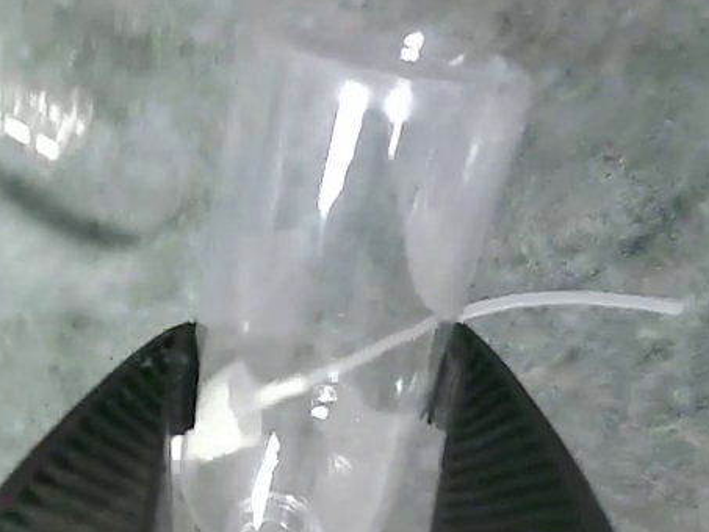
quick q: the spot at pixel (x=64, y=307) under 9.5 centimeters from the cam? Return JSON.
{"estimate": false}
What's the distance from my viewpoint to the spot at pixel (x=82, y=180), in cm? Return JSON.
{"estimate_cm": 17.2}
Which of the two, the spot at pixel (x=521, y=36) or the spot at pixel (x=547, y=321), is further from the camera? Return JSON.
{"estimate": "spot at pixel (x=547, y=321)"}
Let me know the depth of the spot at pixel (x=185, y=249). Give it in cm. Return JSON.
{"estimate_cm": 18.0}
